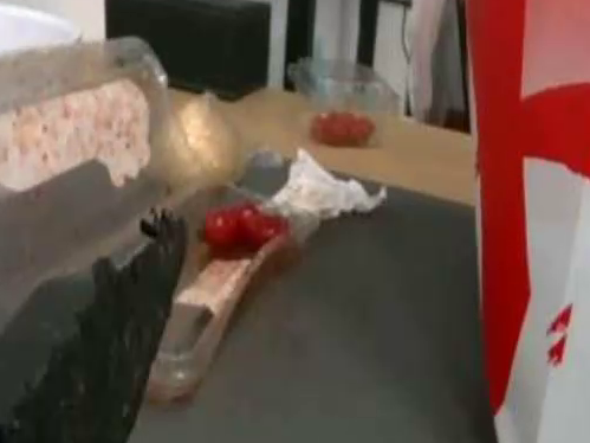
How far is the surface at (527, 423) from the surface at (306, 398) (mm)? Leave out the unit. 126
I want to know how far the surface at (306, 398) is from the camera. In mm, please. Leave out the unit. 334
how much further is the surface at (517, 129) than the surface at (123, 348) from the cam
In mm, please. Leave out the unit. 158
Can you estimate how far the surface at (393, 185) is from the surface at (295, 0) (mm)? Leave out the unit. 492
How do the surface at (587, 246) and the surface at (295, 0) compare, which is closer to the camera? surface at (587, 246)
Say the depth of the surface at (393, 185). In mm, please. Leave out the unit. 615
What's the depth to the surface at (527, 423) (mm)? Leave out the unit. 263
